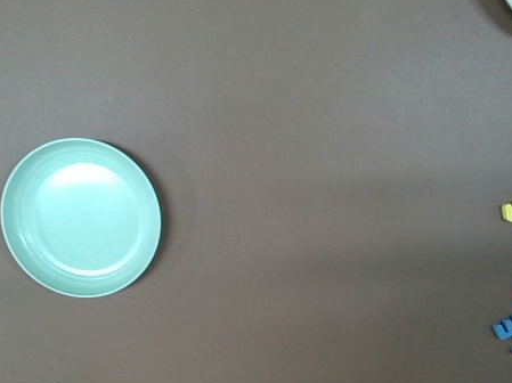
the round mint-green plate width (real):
19.8 centimeters
